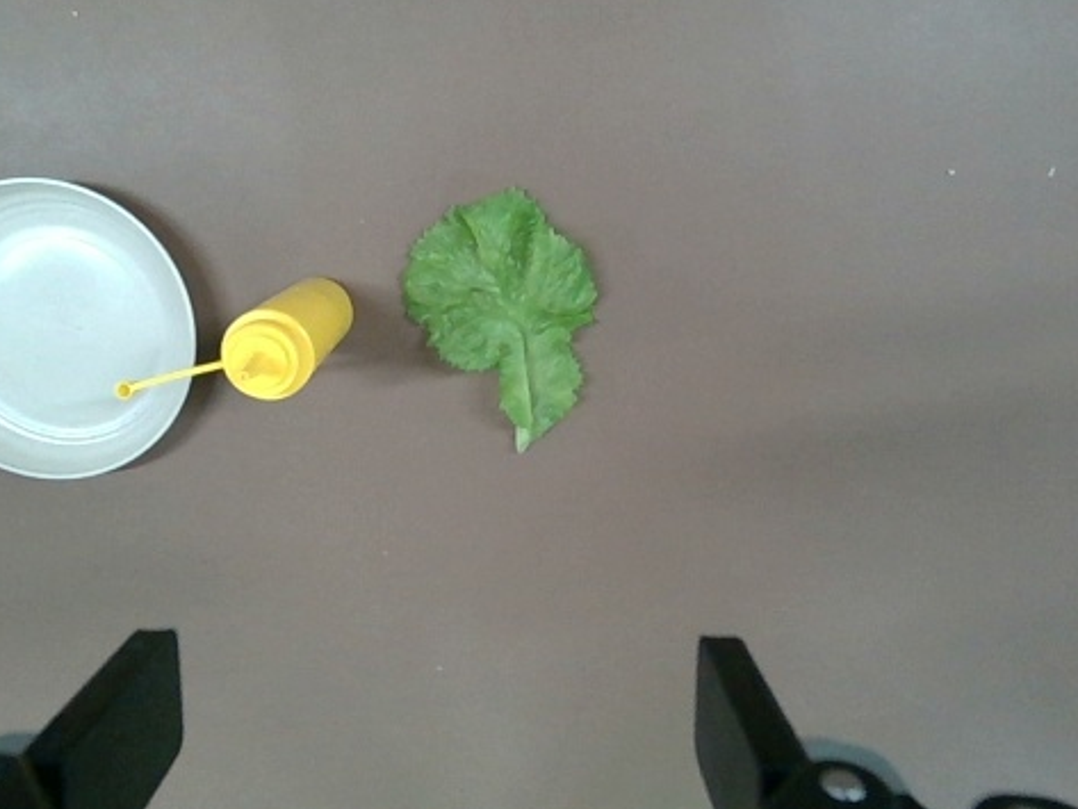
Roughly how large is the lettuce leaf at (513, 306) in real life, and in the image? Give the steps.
Actual size ≈ 14.2 cm
Opposite edges: (441, 220), (580, 386)
Size in the image = √((580 − 441)² + (386 − 220)²) = 217 px
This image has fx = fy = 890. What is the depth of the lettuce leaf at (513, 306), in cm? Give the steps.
Distance = focal length × actual size / size in the image = 890 × 14.2 / 217 = 58.2 cm
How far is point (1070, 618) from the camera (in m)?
0.623
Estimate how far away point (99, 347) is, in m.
0.588
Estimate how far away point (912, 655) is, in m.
0.630
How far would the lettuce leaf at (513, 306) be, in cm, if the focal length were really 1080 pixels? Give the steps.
Distance = focal length × actual size / size in the image = 1080 × 14.2 / 217 = 70.7 cm
